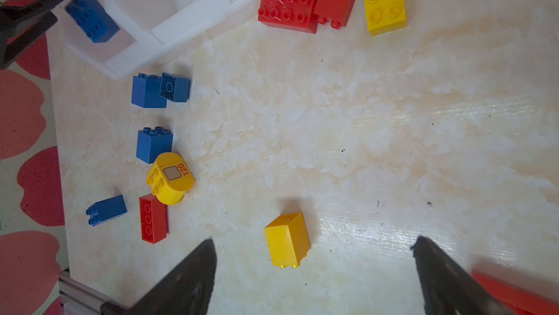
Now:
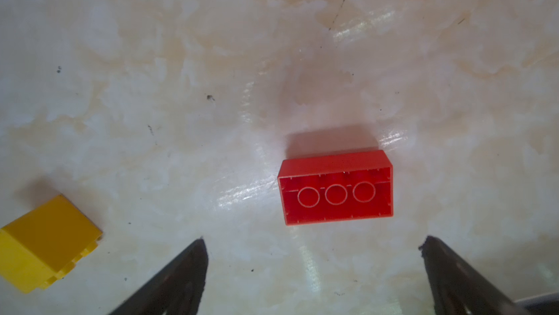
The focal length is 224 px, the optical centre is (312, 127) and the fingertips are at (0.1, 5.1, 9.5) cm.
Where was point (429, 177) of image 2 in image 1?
out of view
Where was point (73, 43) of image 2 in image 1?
[358, 141]
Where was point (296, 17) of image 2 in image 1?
[522, 184]
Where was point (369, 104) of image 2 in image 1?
out of view
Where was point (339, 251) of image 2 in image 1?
out of view
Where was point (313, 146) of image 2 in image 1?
[500, 274]
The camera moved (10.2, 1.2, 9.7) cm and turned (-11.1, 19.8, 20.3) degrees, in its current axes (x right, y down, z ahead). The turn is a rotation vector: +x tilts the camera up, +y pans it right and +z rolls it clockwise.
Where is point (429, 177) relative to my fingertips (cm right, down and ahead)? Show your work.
In image 1: out of view, so can't triangulate
Depth ≈ 14.9 cm
Right of the camera ≈ 7.8 cm
Down from the camera ≈ 3.1 cm
Offset = (right, down, depth) − fingertips = (7.8, 3.1, 14.9) − (0.1, 5.1, 9.5) = (7.7, -2.0, 5.4) cm
Between the fingers? no
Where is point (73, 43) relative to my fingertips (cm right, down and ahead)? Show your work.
In image 1: (358, 141)
Lens distortion: small
With the camera's turn undone = (358, 141) rotated by (11.1, -19.8, -20.3) degrees = (275, 95)
Shift in x = 275 − 73 = 202 px
Pixels from centre = 275 − 312 = -37 px
Depth = (focal length × move right − pixels from centre × move ahead) ÷ shift = (224 × 10.2 − (-37) × 9.7) ÷ 202 = (2284.8 − (-358.9)) ÷ 202 = 2643.7 ÷ 202 = 13.1 cm
Right of the camera ≈ -14.1 cm
Down from the camera ≈ -4.5 cm
Offset = (right, down, depth) − fingertips = (-14.1, -4.5, 13.1) − (0.1, 5.1, 9.5) = (-14.2, -9.6, 3.6) cm
Between the fingers? no
